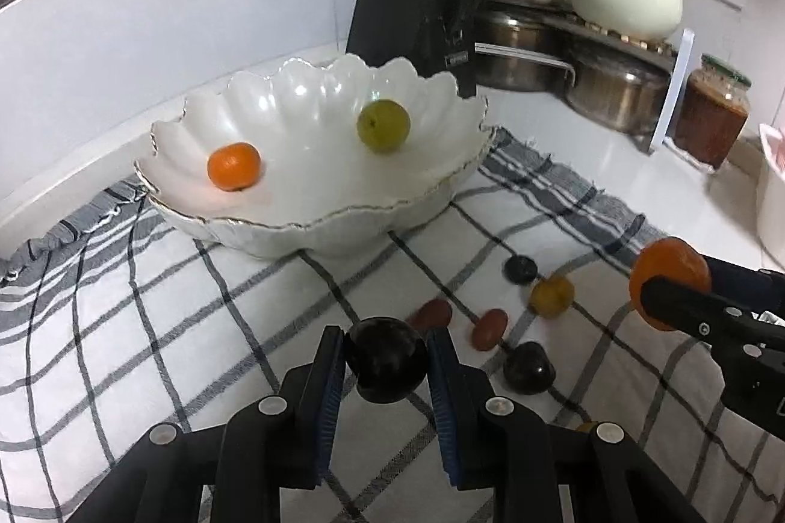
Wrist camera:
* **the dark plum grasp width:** 25 millimeters
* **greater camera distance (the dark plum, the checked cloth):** The checked cloth
